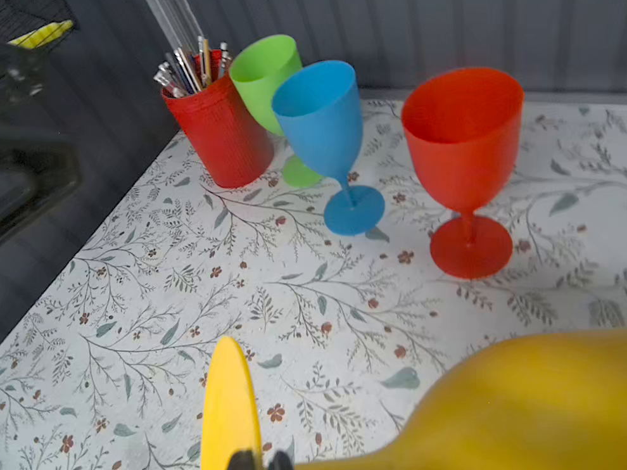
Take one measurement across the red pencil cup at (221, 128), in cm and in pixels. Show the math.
Actual span ≈ 14.6 cm
Endpoints: (199, 91), (254, 180)
Span in the image = √((254 - 199)² + (180 - 91)²) = 105 px
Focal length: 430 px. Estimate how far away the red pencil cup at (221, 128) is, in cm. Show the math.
Distance = focal length · actual span / span in the image = 430 · 14.6 / 105 = 59.8 cm
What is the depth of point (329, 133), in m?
0.400
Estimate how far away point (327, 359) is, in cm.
42.0
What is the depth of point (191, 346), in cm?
49.8
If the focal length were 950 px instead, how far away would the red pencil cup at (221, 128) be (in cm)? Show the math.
Distance = focal length · actual span / span in the image = 950 · 14.6 / 105 = 132.1 cm
